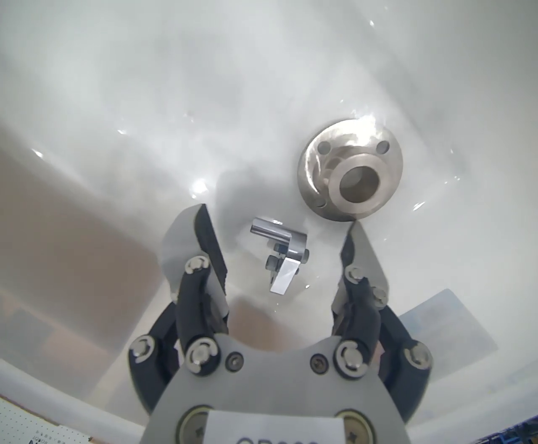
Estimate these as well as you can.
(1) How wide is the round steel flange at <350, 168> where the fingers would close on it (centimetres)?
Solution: 5.8 cm
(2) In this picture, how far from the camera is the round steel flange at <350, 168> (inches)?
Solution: 4.2 in
